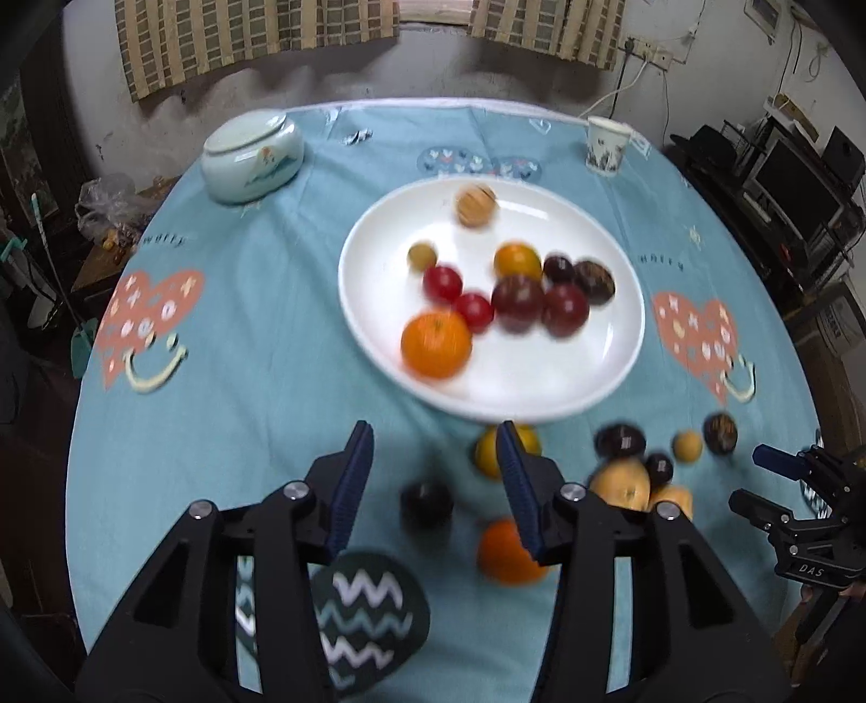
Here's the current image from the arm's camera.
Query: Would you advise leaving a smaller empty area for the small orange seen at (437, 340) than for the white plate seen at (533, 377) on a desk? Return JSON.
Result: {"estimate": "yes"}
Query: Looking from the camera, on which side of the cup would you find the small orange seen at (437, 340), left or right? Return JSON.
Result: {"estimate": "left"}
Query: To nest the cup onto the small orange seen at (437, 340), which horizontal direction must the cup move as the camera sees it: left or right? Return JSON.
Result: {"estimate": "left"}
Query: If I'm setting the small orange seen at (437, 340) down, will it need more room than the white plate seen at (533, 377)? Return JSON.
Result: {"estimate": "no"}
